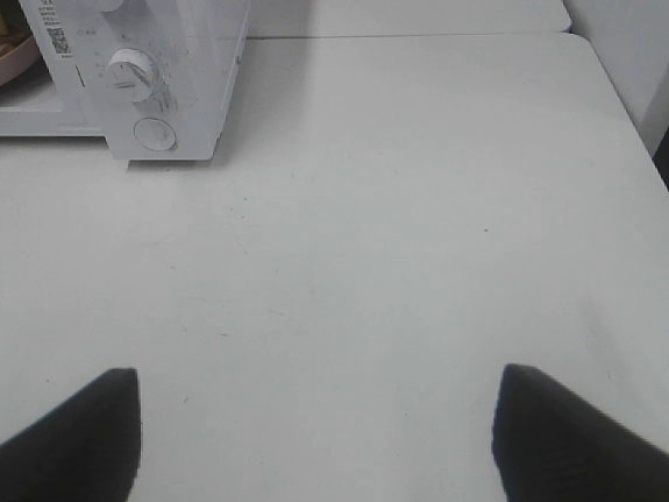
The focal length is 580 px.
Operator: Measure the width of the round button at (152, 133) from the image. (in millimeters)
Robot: 35
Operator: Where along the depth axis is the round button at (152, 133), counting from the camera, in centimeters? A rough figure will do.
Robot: 51
